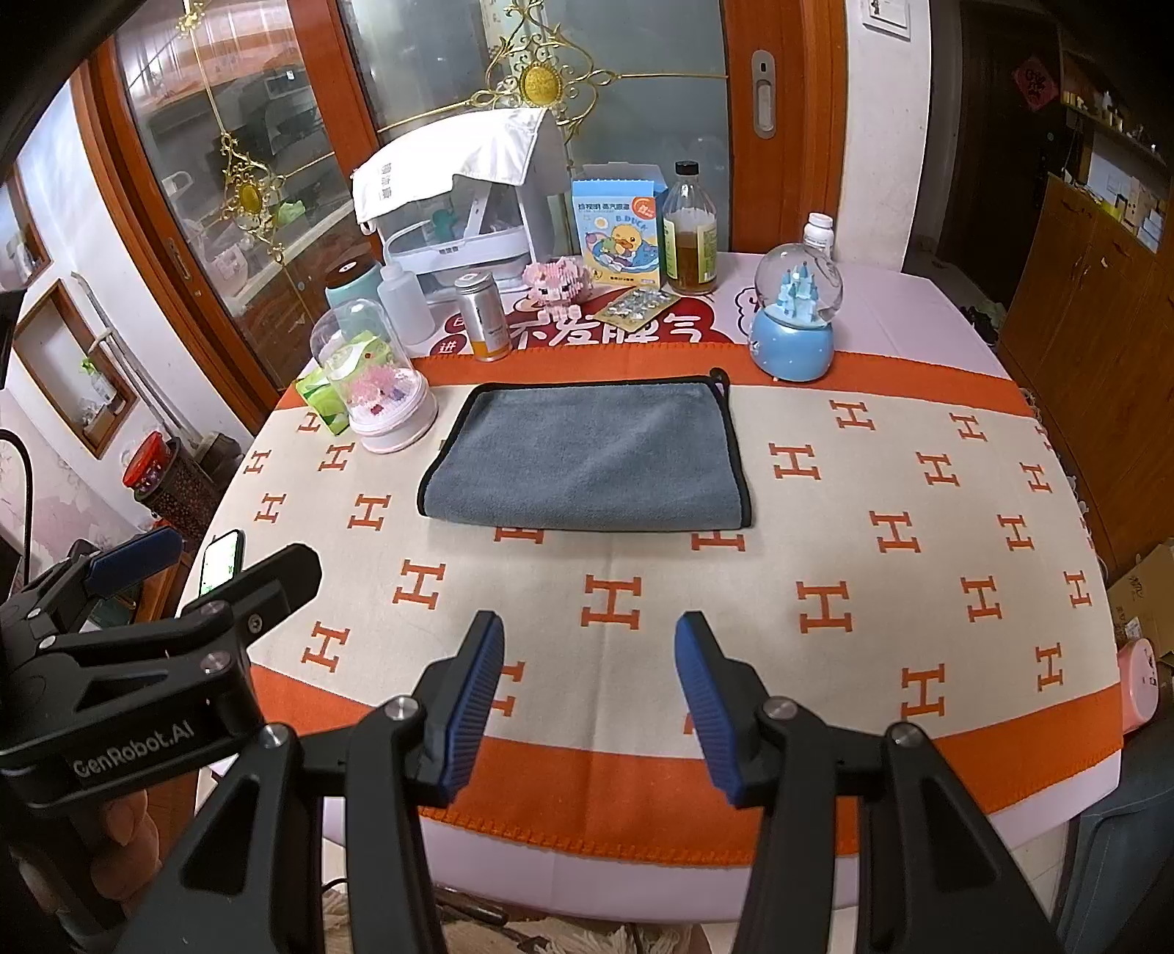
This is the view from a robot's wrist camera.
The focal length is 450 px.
After a left-right flip of the image, is the blue snow globe to the left or right of the phone?
Left
If the frame stays fixed, which way must the picture move to put the phone in the centre, right or left?
Right
If you had to point to where the blue snow globe isn't, would you point left or right of centre?
Left
Which would less easily pass through a narrow gap, the blue snow globe or the grey towel at (613,455)?
The grey towel
If the grey towel at (613,455) and the blue snow globe were each packed in a box cut exactly to size, which box would the blue snow globe go into, the bigger box or the smaller box?
The smaller box
